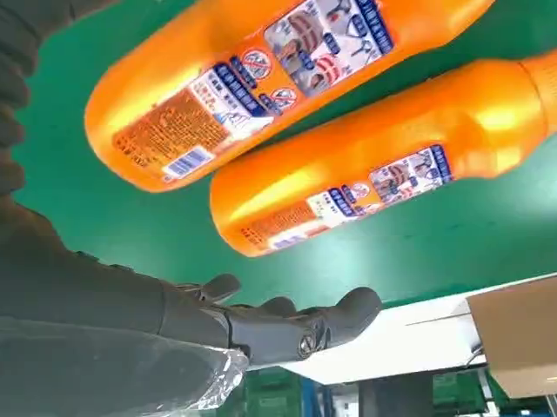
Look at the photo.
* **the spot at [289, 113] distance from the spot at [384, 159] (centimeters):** 8
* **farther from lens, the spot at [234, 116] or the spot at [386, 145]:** spot at [386, 145]
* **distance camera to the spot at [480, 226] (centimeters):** 43
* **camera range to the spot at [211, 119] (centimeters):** 21
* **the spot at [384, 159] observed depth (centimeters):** 25
